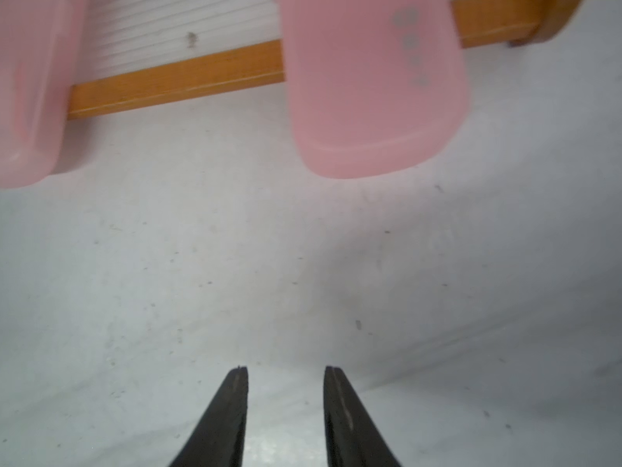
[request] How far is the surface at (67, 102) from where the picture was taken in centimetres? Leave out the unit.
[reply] 17.5
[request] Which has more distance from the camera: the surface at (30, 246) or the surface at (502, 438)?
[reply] surface at (30, 246)
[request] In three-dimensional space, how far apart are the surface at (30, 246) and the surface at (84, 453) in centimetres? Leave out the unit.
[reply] 14.6
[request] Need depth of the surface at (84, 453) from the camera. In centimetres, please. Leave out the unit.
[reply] 15.1
